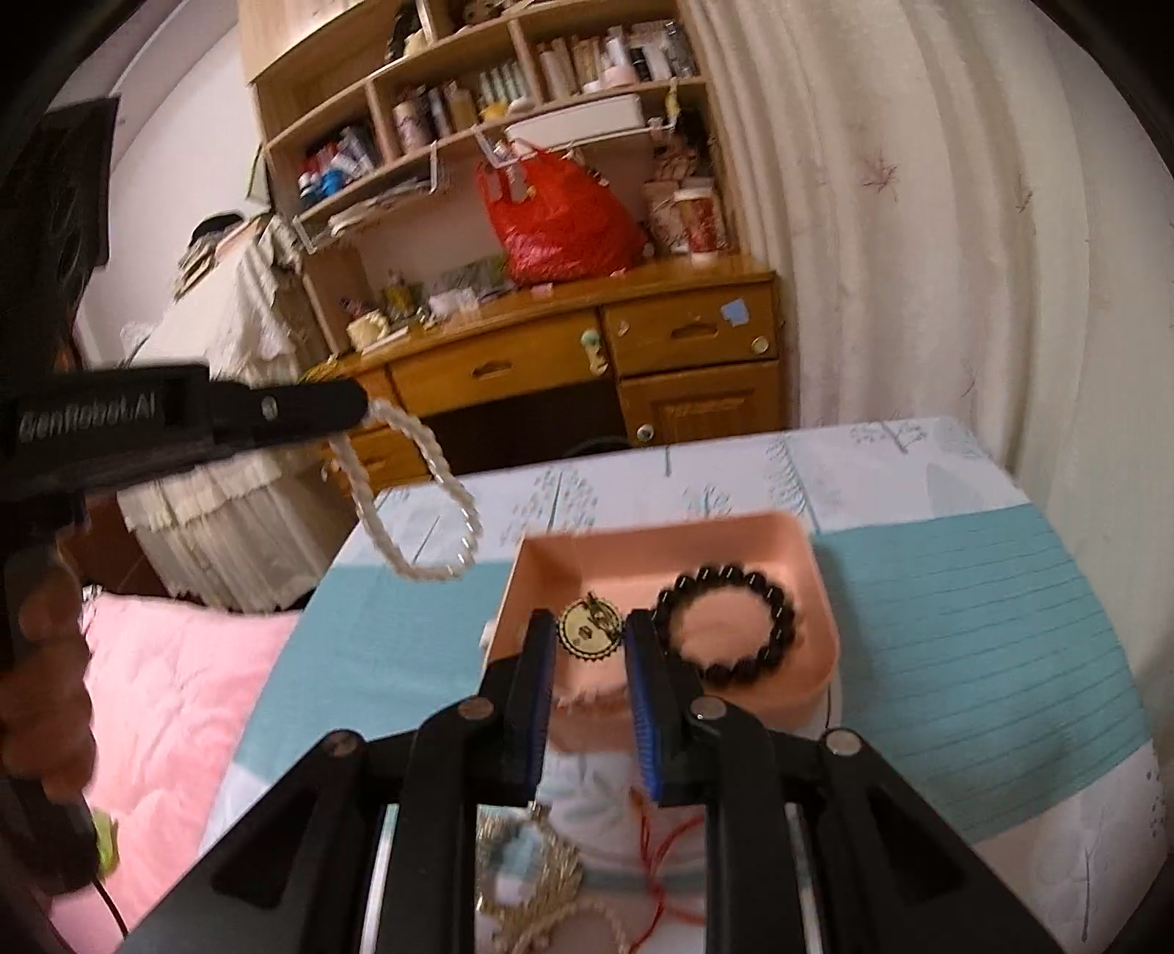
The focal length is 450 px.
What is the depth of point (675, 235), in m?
0.995
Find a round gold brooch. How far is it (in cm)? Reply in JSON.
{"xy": [587, 630], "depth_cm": 12.7}
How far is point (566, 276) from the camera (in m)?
0.930
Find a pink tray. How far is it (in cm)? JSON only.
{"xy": [733, 533], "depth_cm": 27.0}
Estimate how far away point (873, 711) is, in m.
0.184
